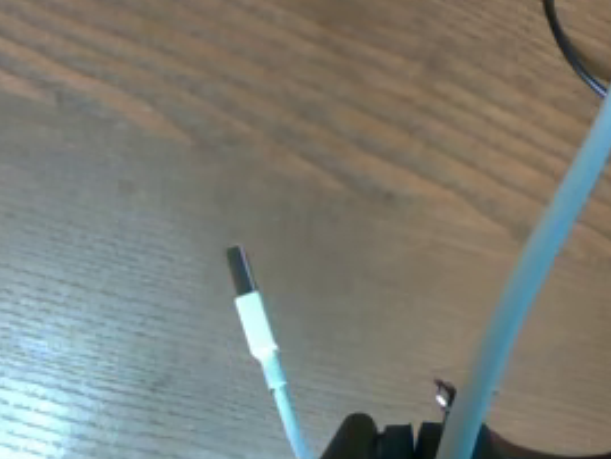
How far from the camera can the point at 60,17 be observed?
12.79 inches

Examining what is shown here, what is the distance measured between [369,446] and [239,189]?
0.269 m

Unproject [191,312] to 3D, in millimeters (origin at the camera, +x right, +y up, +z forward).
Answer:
(-50, -37, 352)

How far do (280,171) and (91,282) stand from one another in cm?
9.6

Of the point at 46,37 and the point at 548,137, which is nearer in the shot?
the point at 46,37

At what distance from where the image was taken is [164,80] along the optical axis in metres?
0.335

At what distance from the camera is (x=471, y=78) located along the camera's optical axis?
1.162 ft

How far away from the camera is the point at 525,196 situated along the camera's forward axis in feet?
1.205

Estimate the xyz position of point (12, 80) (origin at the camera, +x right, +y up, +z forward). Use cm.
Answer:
(-12.1, 6.3, 32.6)

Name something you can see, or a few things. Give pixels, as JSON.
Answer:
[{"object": "white cable", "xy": [548, 241]}]

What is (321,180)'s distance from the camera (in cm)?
35.1

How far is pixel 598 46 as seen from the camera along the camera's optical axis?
361 mm

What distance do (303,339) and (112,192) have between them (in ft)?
0.363

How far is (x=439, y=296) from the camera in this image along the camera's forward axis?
0.368 meters

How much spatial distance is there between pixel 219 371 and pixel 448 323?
114 mm

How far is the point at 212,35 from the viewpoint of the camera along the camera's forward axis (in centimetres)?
33.4

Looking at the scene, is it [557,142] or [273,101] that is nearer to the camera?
[273,101]
